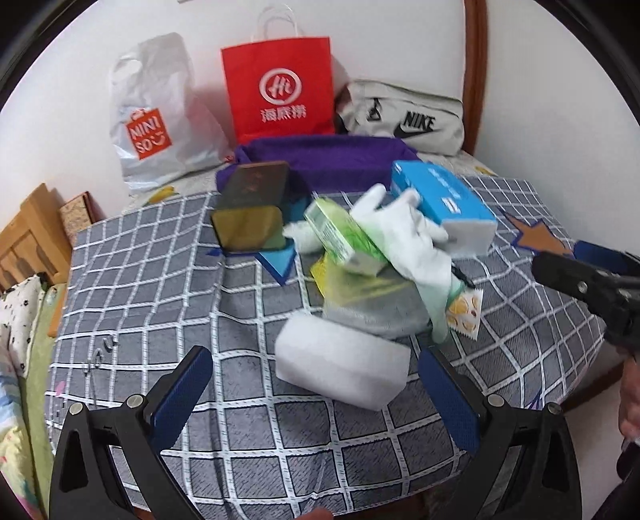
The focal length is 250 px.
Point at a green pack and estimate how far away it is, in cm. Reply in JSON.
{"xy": [340, 236], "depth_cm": 19.2}
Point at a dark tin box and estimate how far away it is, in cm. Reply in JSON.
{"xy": [252, 208], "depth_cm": 23.5}
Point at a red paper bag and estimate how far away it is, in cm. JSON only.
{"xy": [280, 84], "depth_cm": 39.4}
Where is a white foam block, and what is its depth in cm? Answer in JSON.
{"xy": [344, 360], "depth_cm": 13.4}
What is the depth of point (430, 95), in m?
0.445
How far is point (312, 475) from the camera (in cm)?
12.6
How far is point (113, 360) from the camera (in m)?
0.176
